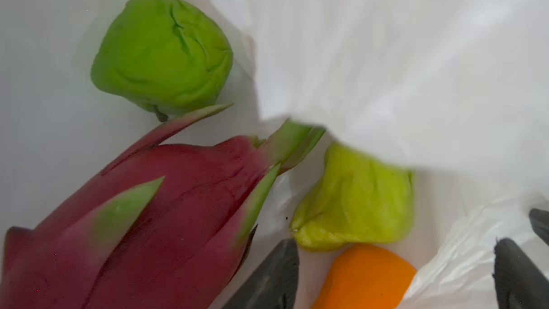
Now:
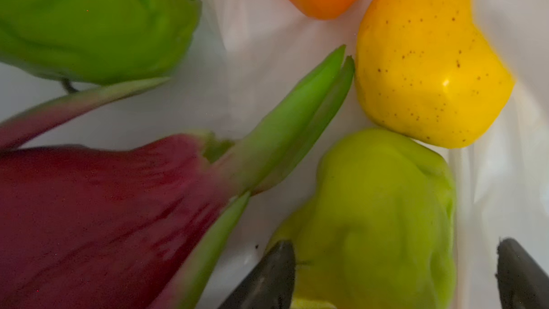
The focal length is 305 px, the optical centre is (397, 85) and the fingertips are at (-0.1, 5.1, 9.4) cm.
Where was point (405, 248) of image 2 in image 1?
[377, 186]
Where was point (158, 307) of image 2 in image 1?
[234, 220]
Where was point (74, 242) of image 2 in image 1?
[193, 183]
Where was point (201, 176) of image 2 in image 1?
[252, 154]
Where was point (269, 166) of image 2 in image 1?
[291, 150]
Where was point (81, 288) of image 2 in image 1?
[199, 205]
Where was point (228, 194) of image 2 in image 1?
[268, 164]
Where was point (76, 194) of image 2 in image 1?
[192, 162]
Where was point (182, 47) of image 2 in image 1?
[218, 80]
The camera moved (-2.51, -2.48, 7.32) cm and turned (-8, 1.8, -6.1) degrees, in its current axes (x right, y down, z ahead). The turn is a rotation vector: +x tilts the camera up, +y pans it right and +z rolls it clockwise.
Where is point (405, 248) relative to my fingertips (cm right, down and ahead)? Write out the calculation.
Match in image 1: (377, 186)
Lens distortion: small
Corrected for the turn = (377, 186) rotated by (8, -1.8, 6.1) degrees = (360, 138)
Parallax in y = 138 - 248 = -110 px
Pixels from centre = 138 - 85 = 53 px
Depth = (focal length × move down - pixels from centre × move ahead) / parallax = (305 × (-2.48) - 53 × 7.32) / (-110) = (-756.4 - 387.96) / (-110) = -1144.36 / (-110) = 10.4 cm
Right of the camera ≈ 0.3 cm
Down from the camera ≈ 5.2 cm
Offset = (right, down, depth) - fingertips = (0.3, 5.2, 10.4) - (-0.1, 5.1, 9.4) = (0.4, 0.1, 1.0) cm
Would closing now pinch that exact spot? maybe
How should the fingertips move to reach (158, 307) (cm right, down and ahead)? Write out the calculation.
Match in image 1: (234, 220)
Lens distortion: small
Corrected for the turn = (234, 220) rotated by (8, -1.8, 6.1) degrees = (218, 156)
Parallax in y = 156 - 307 = -151 px
Pixels from centre = 156 - 85 = 71 px
Depth = (focal length × move down - pixels from centre × move ahead) / parallax = (305 × (-2.48) - 71 × 7.32) / (-151) = (-756.4 - 519.72) / (-151) = -1276.12 / (-151) = 8.5 cm
Right of the camera ≈ -6.7 cm
Down from the camera ≈ 5.8 cm
Offset = (right, down, depth) - fingertips = (-6.7, 5.8, 8.5) - (-0.1, 5.1, 9.4) = (-6.6, 0.7, -0.9) cm
Would closing now pinch that exact spot? no
